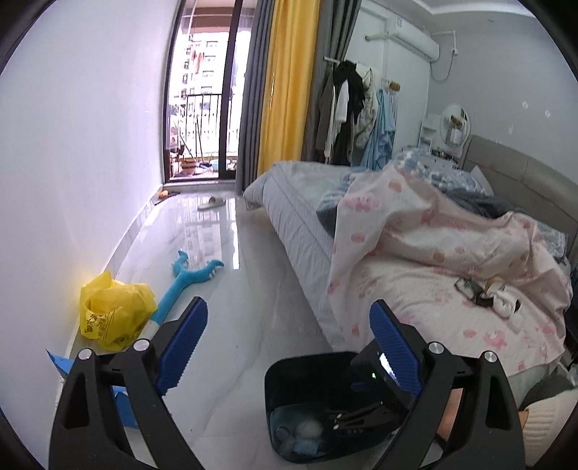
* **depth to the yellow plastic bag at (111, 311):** 0.528 m
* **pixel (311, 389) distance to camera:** 0.480 m
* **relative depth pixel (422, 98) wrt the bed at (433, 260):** 1.611 m
